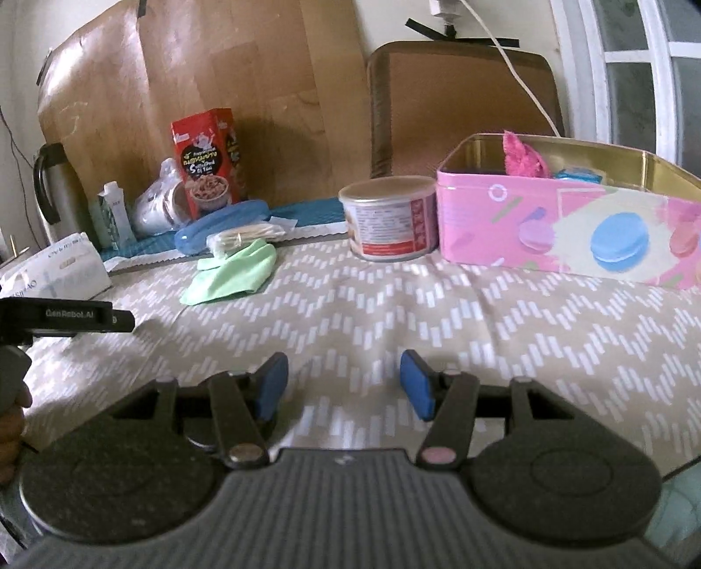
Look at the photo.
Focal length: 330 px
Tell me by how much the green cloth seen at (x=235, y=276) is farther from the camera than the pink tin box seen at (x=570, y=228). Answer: 8.9 cm
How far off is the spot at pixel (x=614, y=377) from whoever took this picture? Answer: 11.4 cm
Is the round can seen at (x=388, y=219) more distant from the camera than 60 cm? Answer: no
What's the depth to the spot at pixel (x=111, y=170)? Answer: 53.0 cm
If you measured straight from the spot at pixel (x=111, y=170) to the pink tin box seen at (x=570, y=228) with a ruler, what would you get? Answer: 76.3 cm
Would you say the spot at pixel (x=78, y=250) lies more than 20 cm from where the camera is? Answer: yes
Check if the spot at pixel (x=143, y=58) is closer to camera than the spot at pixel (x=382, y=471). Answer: no
